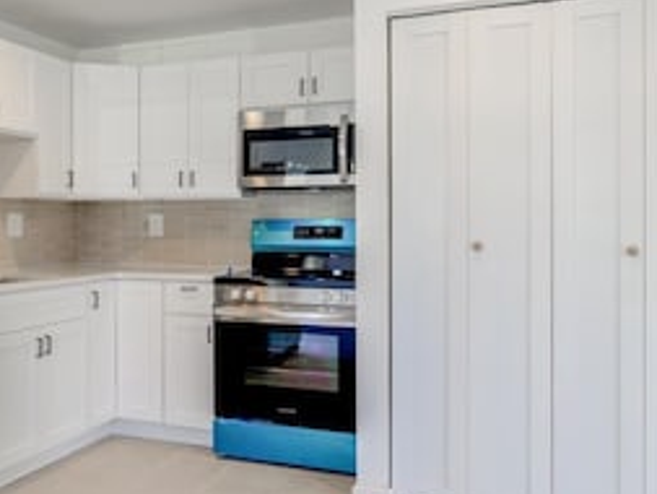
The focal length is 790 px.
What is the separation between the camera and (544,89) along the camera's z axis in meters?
3.34

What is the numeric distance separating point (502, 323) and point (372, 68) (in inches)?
46.6

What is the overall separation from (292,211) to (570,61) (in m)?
1.81

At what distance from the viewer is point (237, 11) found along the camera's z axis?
169 inches

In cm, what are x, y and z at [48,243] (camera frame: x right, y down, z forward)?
(-176, -2, 469)

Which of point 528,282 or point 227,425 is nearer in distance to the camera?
point 528,282

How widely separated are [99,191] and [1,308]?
1279mm

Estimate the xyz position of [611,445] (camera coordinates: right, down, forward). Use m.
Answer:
(1.04, 0.76, 3.33)

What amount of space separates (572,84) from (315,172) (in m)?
1.29

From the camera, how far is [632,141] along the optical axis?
129 inches

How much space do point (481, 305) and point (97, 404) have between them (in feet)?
6.83

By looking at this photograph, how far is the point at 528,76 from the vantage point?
3348 millimetres

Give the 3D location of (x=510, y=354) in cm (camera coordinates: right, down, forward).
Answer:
(69, 43, 340)

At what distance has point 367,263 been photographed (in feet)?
11.4

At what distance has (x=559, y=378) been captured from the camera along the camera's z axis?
3362 mm

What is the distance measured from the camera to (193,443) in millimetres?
4270

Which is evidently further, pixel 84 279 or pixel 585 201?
pixel 84 279

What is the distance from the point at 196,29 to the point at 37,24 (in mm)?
943

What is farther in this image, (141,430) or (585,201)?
(141,430)

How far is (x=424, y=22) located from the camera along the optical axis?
3.44 m

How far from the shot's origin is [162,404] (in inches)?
167
